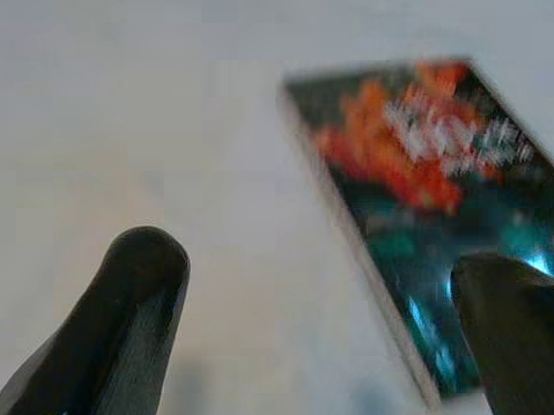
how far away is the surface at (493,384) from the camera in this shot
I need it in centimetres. From the viewpoint of this photo, the surface at (493,384) is 8.5 cm away.
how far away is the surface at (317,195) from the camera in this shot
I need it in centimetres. From the viewpoint of this photo, the surface at (317,195) is 26.0 cm away.
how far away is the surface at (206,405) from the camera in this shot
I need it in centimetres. From the viewpoint of this photo, the surface at (206,405) is 18.6 cm away.
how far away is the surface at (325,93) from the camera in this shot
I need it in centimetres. From the viewpoint of this photo, the surface at (325,93) is 30.5 cm away.
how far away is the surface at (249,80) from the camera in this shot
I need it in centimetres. From the viewpoint of this photo, the surface at (249,80) is 32.3 cm away.
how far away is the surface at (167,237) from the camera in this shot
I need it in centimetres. From the viewpoint of this photo, the surface at (167,237) is 9.6 cm away.
